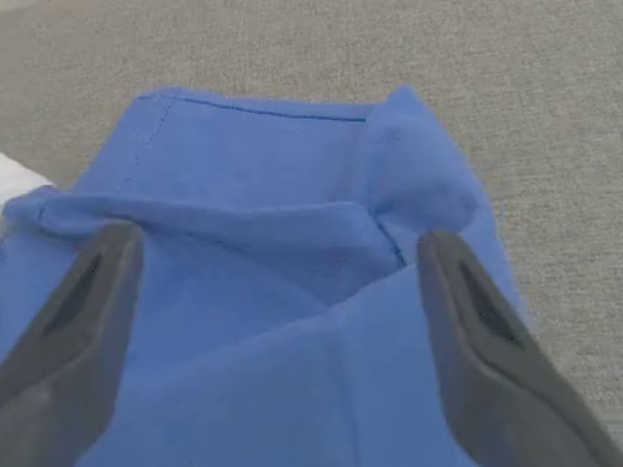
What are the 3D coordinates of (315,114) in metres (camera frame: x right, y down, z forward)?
(0.002, -0.041, 0.240)

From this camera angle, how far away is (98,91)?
0.27 metres

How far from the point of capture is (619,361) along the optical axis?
0.18 m

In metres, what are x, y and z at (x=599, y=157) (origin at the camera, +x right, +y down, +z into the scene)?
(0.087, -0.023, 0.215)

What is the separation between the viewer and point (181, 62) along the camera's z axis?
27.7cm

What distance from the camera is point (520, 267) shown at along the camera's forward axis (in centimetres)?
19.7

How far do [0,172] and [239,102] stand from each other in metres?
0.09

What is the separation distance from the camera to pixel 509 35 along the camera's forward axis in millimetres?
257

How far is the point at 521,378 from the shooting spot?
82 mm

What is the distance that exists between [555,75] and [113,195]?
154 millimetres

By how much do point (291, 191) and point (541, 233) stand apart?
7.4 cm

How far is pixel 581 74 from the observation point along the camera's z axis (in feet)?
0.79

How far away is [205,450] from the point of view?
0.17m

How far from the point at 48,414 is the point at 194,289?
133 millimetres

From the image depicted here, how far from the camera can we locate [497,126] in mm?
229

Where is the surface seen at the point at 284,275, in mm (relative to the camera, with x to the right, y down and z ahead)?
(-8, 13, 209)

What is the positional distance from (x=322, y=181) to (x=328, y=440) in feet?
0.28
